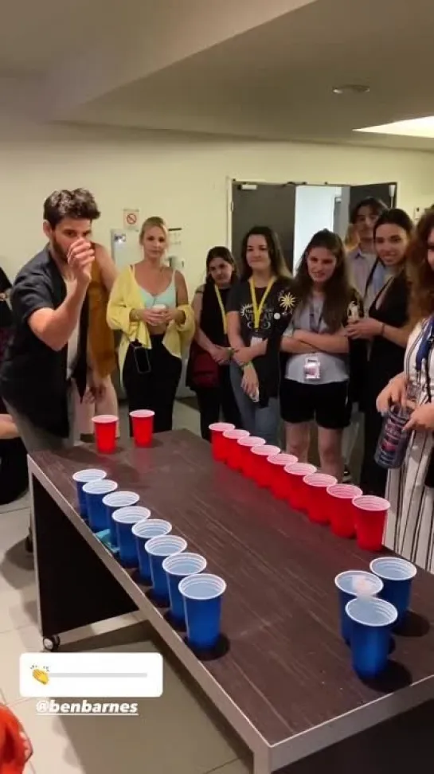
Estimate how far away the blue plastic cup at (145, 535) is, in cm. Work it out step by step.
Edge pixels: (167, 521), (141, 581)
True size ≈ 13.7 cm
Size in pixels = sqrt((167 - 141)^2 + (581 - 521)^2) = 65 px
Focal length ≈ 650 px
Distance = focal length * true size / size in pixels = 650 * 13.7 / 65 = 137.0 cm
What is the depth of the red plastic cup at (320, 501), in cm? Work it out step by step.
Edge pixels: (321, 472), (311, 520)
True size ≈ 11.5 cm
Size in pixels = sqrt((321 - 311)^2 + (520 - 472)^2) = 49 px
Distance = focal length * true size / size in pixels = 650 * 11.5 / 49 = 152.6 cm
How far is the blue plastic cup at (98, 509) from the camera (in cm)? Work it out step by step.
Edge pixels: (99, 480), (99, 531)
True size ≈ 12.4 cm
Size in pixels = 531 - 480 = 51 px
Distance = focal length * true size / size in pixels = 650 * 12.4 / 51 = 158.0 cm
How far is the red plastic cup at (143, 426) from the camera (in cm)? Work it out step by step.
Edge pixels: (142, 409), (142, 447)
True size ≈ 12.3 cm
Size in pixels = 447 - 409 = 38 px
Distance = focal length * true size / size in pixels = 650 * 12.3 / 38 = 210.4 cm
